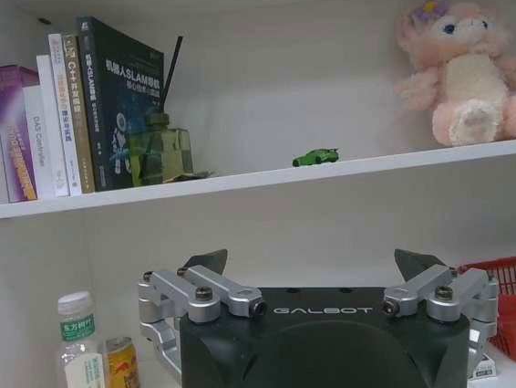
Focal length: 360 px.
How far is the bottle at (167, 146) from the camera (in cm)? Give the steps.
Real span ≈ 9.8 cm
Edges: (129, 152), (190, 143)
Span in pixels = √((190 − 129)² + (152 − 143)²) = 62 px
Distance = focal length × real span ÷ span in pixels = 360 × 9.8 ÷ 62 = 56.9 cm
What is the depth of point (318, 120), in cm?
70.7
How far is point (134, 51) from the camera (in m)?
0.619
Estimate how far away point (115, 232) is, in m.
0.714
